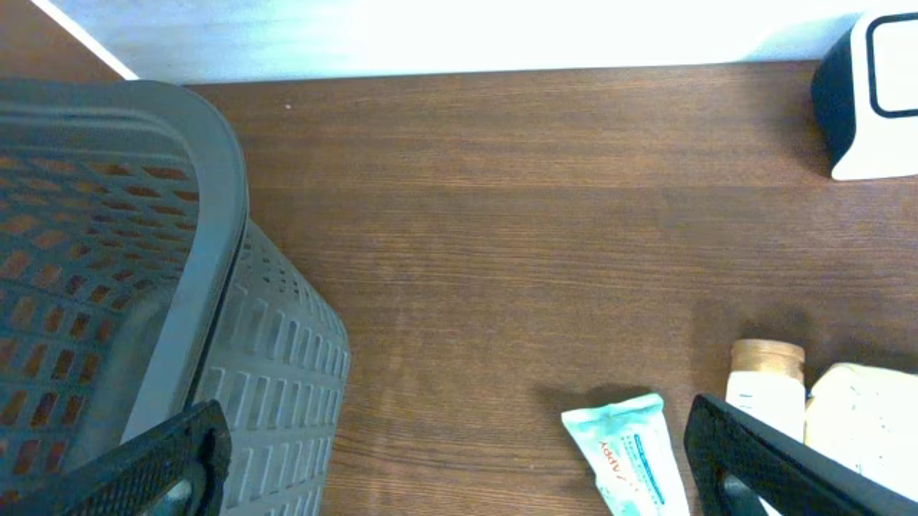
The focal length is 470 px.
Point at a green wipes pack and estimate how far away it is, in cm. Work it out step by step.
Position in the image: (620, 435)
Opposite edges: (593, 471), (671, 452)
Size in the image = √((671 - 593)² + (471 - 452)²) = 80 px
Actual size ≈ 6.5 cm
Depth = focal length × actual size / size in the image = 470 × 6.5 / 80 = 38.2 cm
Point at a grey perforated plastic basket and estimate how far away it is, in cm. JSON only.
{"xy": [129, 179], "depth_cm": 26.5}
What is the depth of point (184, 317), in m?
0.17
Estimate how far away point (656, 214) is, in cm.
45.1
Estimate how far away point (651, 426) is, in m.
0.37
